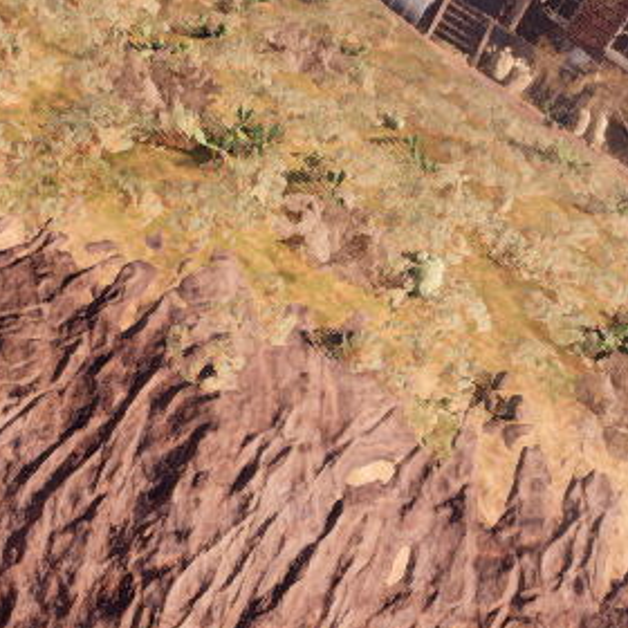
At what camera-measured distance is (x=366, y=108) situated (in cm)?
1136

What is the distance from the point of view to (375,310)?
24.6 ft

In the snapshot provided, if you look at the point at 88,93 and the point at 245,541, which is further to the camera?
the point at 88,93

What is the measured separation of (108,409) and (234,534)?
4.97 ft

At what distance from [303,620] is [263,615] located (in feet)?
1.12

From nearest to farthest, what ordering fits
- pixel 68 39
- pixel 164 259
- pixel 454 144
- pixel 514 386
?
pixel 164 259 < pixel 514 386 < pixel 68 39 < pixel 454 144

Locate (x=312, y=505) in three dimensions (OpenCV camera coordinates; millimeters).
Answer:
(-21, 1680, 6067)

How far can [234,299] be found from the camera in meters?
6.87

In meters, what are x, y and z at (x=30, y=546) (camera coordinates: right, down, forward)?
(-2.35, 1.92, 5.59)

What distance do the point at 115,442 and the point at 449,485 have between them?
3.01m

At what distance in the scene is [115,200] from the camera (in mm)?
7354

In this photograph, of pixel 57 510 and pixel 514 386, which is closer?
pixel 57 510

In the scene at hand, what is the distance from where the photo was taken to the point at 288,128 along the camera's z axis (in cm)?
1004

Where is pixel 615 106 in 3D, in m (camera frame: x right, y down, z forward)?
(7.01, -4.72, 18.17)

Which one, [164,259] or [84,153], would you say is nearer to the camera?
[164,259]

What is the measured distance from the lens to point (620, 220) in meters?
11.7

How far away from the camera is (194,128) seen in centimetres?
808

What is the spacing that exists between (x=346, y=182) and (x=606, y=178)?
6.45 m

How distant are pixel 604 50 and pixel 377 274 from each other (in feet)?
49.4

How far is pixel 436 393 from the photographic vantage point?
23.1 feet

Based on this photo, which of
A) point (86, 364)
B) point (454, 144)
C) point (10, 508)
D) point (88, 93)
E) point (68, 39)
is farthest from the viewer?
point (454, 144)

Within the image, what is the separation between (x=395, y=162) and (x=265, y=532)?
609cm

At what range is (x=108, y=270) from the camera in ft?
22.0
